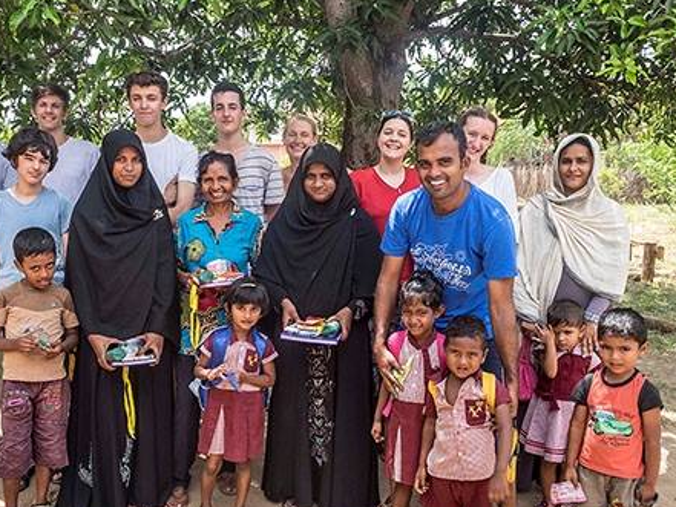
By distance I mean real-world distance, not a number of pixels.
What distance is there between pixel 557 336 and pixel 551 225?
21.3 inches

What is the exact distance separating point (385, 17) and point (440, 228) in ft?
9.65

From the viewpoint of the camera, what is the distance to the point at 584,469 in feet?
9.00

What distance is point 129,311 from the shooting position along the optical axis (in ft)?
10.2

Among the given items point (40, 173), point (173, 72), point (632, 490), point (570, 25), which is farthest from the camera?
point (173, 72)

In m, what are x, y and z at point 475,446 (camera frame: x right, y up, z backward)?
(0.51, -0.73, -2.72)

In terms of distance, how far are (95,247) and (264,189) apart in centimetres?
105

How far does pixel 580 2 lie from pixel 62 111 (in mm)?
3176

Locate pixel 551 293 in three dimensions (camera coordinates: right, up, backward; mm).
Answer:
(1006, -194, -3519)

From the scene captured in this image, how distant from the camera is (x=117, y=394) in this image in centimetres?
316

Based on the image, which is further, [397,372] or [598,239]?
[598,239]

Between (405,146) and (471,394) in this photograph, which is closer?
(471,394)

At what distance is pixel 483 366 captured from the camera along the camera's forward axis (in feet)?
9.51

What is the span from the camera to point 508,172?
3.47 m

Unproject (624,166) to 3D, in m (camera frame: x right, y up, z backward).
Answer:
(8.87, 2.69, -23.47)

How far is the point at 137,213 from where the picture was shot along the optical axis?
10.1ft

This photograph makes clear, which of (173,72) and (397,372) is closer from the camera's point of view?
(397,372)

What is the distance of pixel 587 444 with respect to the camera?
274 centimetres

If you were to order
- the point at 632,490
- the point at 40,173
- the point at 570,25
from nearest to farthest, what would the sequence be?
the point at 632,490 → the point at 40,173 → the point at 570,25

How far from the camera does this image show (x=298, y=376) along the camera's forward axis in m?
3.32

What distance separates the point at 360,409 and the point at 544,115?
329cm

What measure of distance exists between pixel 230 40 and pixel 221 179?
2.85 meters

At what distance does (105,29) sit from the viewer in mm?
3561
